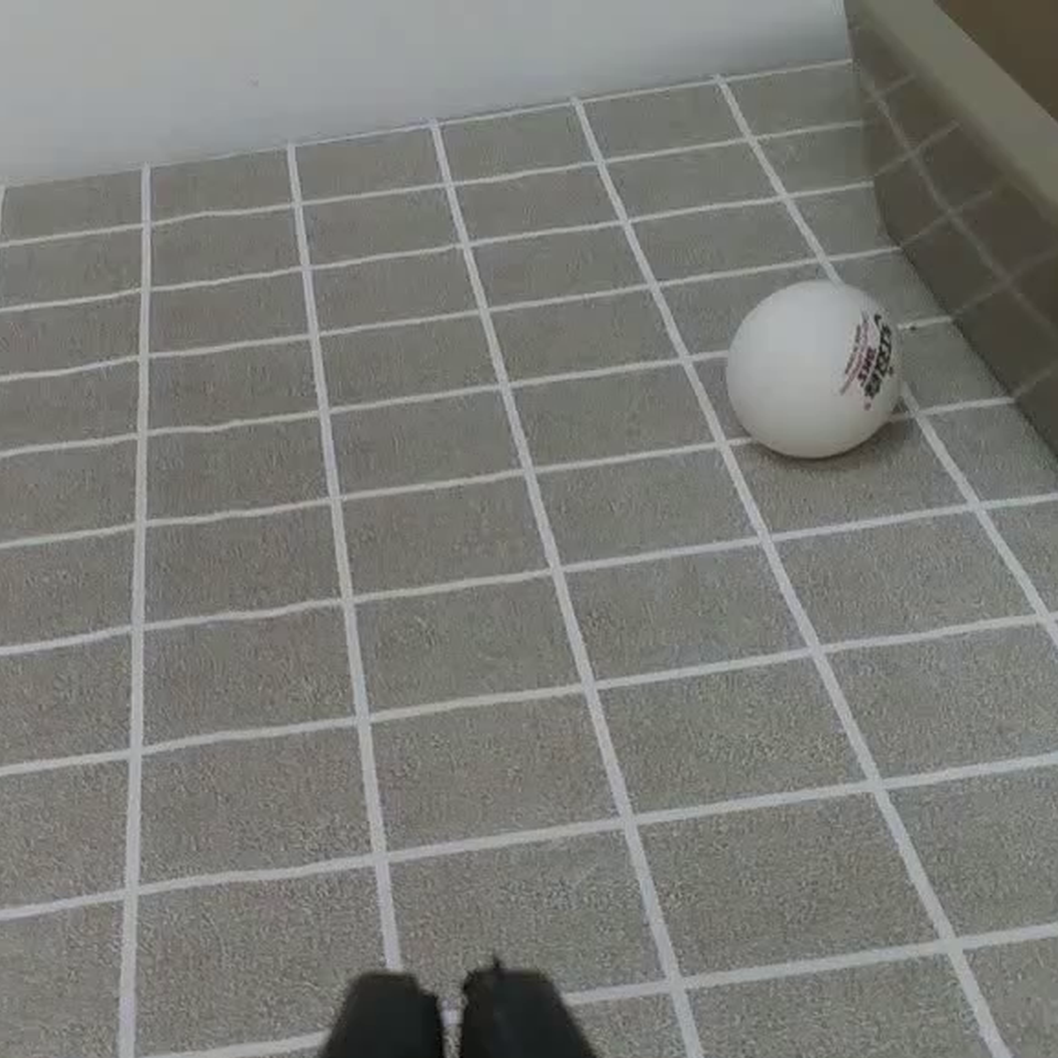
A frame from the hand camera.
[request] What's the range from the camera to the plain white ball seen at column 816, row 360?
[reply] Roughly 14.8 inches.
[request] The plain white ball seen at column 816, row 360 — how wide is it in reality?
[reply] Roughly 1.5 inches.
